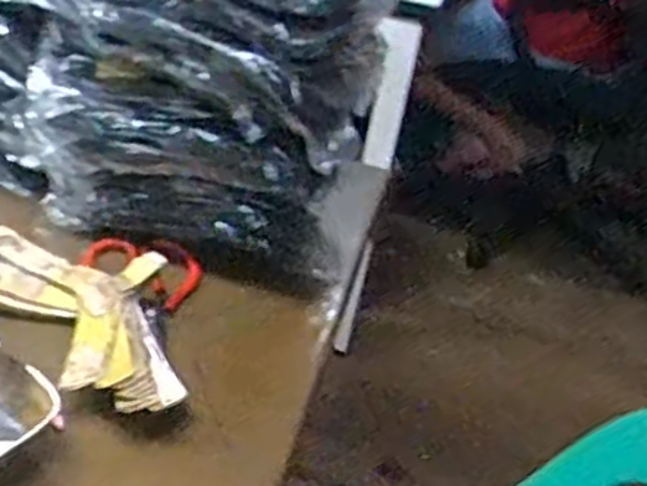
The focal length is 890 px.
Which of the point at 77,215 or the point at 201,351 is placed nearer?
the point at 201,351

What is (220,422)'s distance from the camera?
25.65 inches

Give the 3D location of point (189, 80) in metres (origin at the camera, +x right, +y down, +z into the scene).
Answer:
(-0.104, -0.127, 0.696)

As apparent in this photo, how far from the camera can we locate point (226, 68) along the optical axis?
679 mm

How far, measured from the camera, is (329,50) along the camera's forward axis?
0.74 meters

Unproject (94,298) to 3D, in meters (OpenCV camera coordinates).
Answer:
(-0.186, 0.045, 0.710)

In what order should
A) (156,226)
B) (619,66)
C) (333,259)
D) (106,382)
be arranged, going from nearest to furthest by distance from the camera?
(106,382)
(156,226)
(333,259)
(619,66)

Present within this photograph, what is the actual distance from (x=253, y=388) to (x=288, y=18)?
292mm

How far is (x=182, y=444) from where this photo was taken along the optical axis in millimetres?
626

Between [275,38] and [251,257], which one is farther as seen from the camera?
[251,257]

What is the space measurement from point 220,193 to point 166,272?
0.09 m

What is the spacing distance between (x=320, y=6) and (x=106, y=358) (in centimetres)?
32.0

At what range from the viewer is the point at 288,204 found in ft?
2.71

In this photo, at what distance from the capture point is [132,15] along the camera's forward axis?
708 millimetres

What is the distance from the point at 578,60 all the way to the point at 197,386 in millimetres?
2235

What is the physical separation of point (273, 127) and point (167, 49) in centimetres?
10.5

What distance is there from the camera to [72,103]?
0.74 meters

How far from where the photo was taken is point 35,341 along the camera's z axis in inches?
27.04

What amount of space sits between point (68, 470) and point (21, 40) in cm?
41.4

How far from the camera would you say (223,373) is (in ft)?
2.30

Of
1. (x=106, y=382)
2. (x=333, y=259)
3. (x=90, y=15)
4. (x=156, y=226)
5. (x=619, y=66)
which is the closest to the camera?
(x=106, y=382)

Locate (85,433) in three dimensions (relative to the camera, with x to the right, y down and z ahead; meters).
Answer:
(-0.168, 0.135, 0.610)

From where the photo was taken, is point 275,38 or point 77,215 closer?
point 275,38
